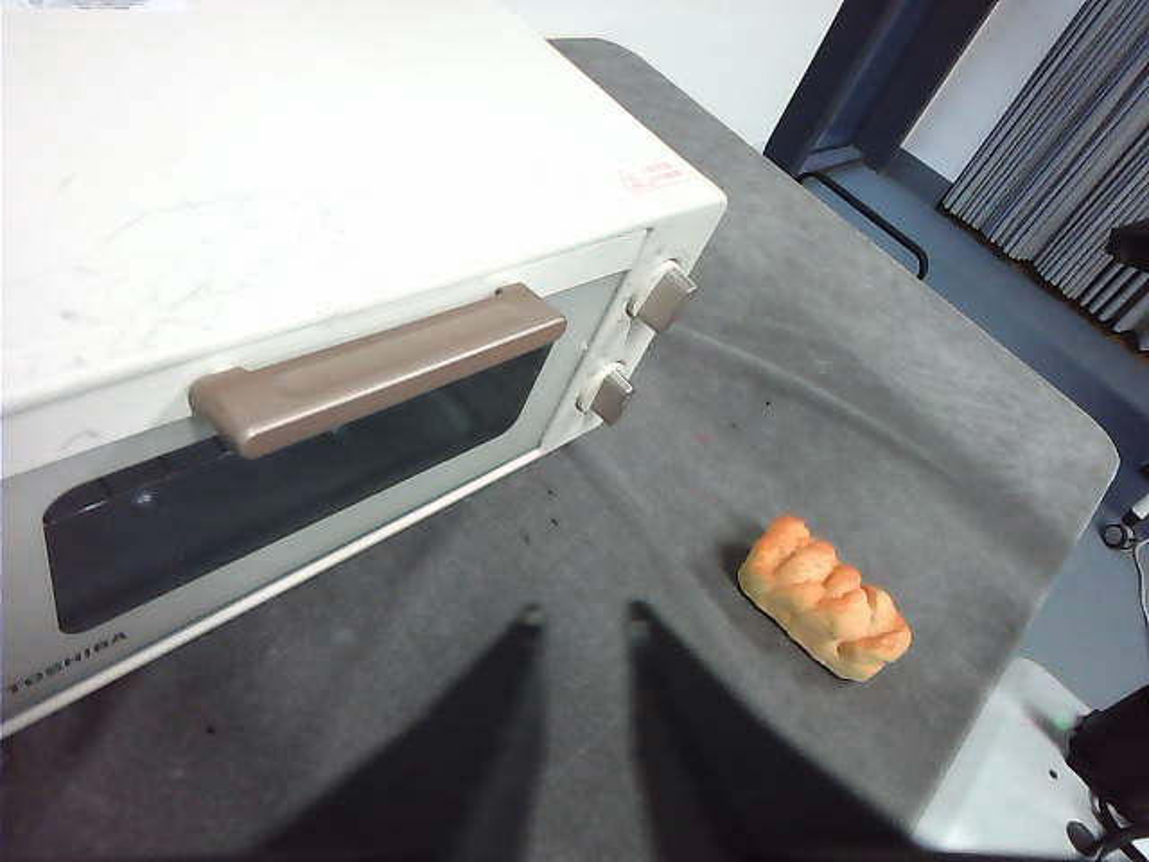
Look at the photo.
From this vantage point, how far off is the oven at (x=271, y=162)? Give it in cm. No need to be exact. -> 29cm.
Jaw opening for the bread at (x=824, y=598)? Give it in cm. No need to be exact. -> 6cm.
